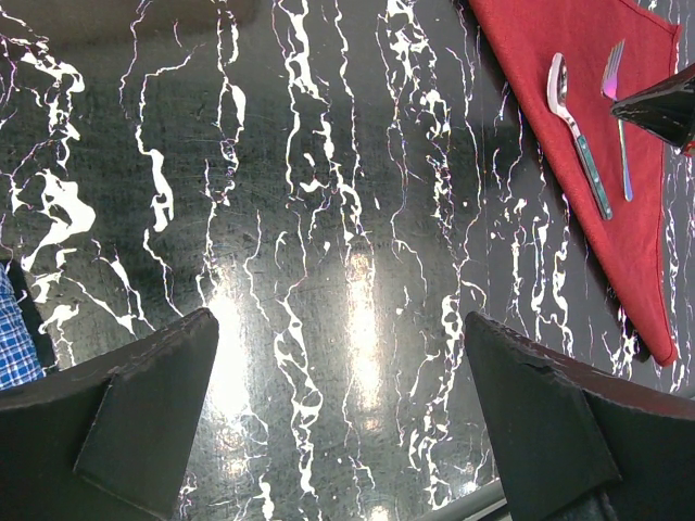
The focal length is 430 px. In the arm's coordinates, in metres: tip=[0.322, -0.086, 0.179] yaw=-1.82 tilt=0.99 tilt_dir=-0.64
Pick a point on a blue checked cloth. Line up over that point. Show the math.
Blue checked cloth: at (20, 368)
Where the gripper would land: (223, 293)
Error right in the image ≈ -0.109 m
Error up in the image ≈ -0.034 m
Image right, in the arm's axes = (cos(yaw), sin(yaw)) = (cos(-1.82), sin(-1.82)) = (-0.247, -0.969)
Image up, in the arm's axes = (-sin(yaw), cos(yaw)) = (0.969, -0.247)
Move = error right * image right + error up * image up = -0.109 * (-0.247, -0.969) + (-0.034) * (0.969, -0.247) = (-0.006, 0.114) m
Target = tip + move = (0.322, -0.086) + (-0.006, 0.114) = (0.316, 0.028) m
Distance to move = sqrt((-0.006)^2 + 0.114^2) = 0.114 m
Already lined up (within 0.02 m)? 0.114 >= 0.02, so no
